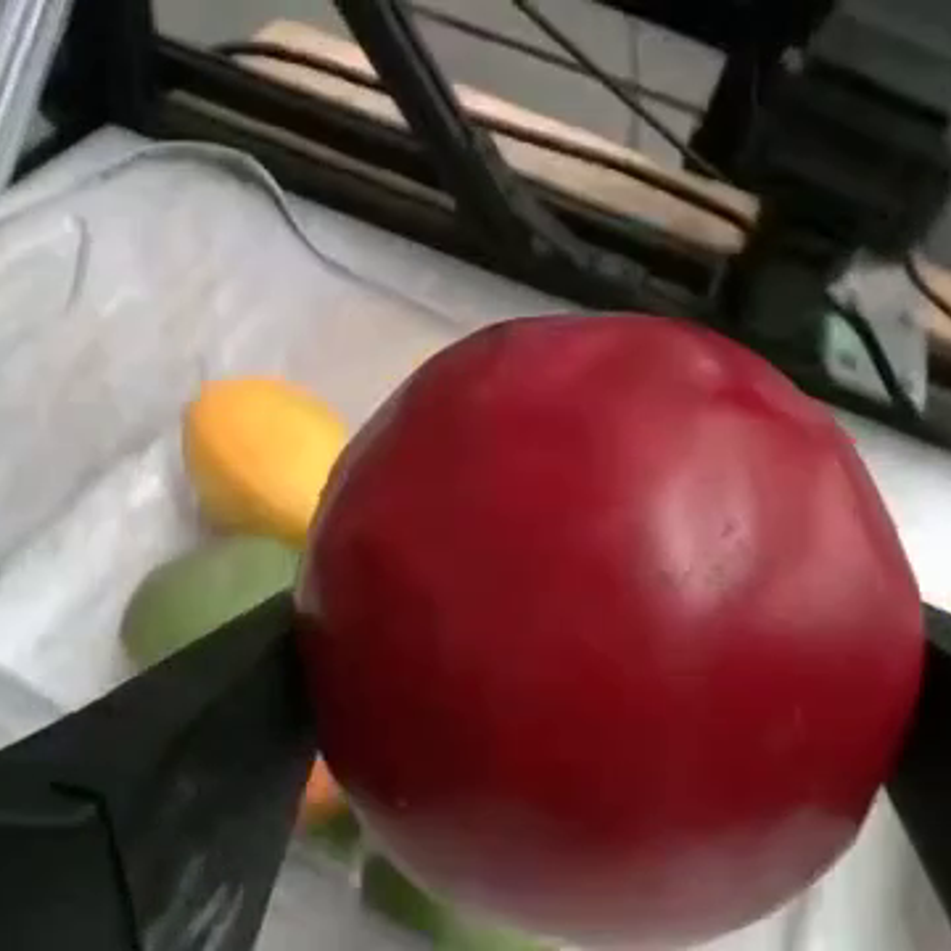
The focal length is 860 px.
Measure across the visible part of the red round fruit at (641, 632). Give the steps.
Real size ≈ 6.1 cm
Edges: (305, 632), (923, 632)
Apparent size = 923 − 305 = 618 px
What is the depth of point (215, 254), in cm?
43.6
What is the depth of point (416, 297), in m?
0.444
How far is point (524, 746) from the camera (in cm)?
7.3
